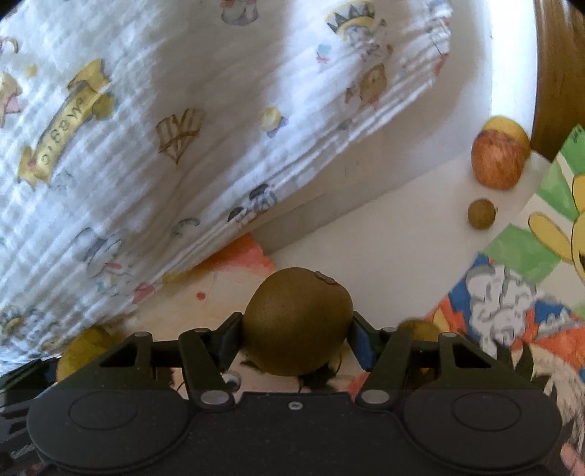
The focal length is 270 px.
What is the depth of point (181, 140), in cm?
12.6
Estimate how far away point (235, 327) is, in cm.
11.7
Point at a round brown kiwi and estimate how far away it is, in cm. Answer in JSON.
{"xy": [297, 318], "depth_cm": 11.5}
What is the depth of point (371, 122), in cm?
17.1
